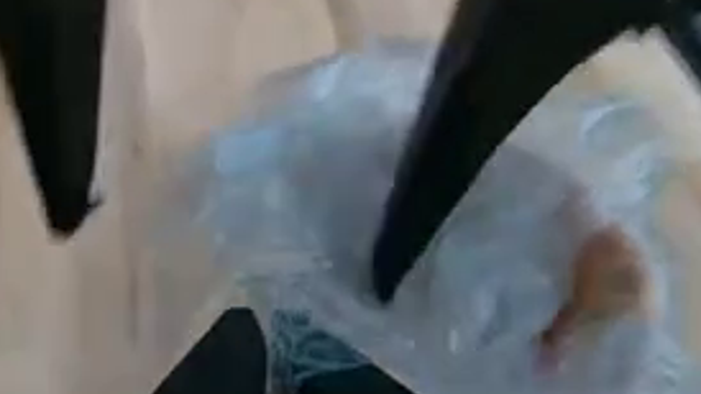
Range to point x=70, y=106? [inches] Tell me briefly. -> Somewhere near 6.6 inches.
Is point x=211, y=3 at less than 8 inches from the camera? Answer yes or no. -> No
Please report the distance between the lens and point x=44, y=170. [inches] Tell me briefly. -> 6.8 inches.
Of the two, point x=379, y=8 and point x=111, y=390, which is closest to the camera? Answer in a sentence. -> The closer one is point x=111, y=390.
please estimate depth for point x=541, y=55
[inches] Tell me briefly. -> Close to 6.2 inches.
